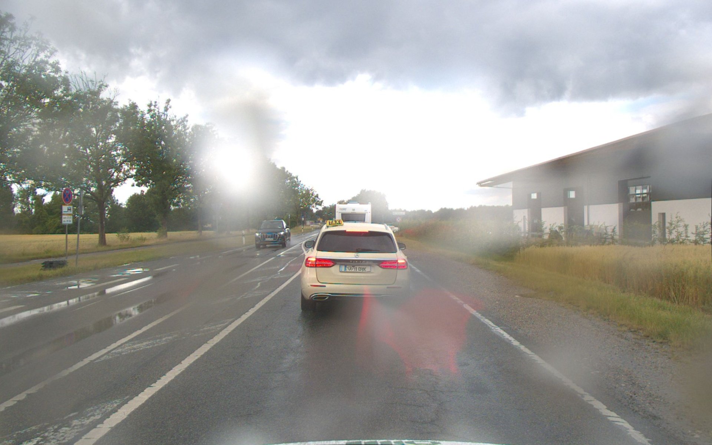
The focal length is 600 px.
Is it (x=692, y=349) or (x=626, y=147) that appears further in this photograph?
(x=626, y=147)

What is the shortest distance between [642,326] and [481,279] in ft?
27.5

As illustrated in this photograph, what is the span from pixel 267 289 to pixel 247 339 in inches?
220

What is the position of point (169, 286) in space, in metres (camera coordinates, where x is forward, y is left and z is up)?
(14.78, 4.76, -1.60)

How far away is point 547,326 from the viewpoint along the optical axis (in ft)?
30.4

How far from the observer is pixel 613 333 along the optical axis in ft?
28.7

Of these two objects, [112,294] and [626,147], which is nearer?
[112,294]

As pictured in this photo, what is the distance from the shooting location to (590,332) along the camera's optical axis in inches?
348

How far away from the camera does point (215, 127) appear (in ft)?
225

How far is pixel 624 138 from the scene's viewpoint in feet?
137

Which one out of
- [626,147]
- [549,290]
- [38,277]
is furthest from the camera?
[626,147]

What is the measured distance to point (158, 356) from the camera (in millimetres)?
6834

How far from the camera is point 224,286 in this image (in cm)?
1419

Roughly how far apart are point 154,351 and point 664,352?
6175mm

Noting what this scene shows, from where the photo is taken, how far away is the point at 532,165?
6289cm

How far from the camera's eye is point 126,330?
8605 millimetres

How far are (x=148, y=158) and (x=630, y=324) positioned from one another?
41.7 m

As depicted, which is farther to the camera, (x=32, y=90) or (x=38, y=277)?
(x=32, y=90)

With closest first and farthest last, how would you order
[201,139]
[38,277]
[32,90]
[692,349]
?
[692,349]
[38,277]
[32,90]
[201,139]

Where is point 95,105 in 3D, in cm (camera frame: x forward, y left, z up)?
(4089, 1817, 740)

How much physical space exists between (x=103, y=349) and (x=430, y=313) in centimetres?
509

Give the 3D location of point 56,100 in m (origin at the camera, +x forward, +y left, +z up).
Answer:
(26.34, 13.42, 4.96)

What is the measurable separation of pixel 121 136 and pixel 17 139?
16.1 meters
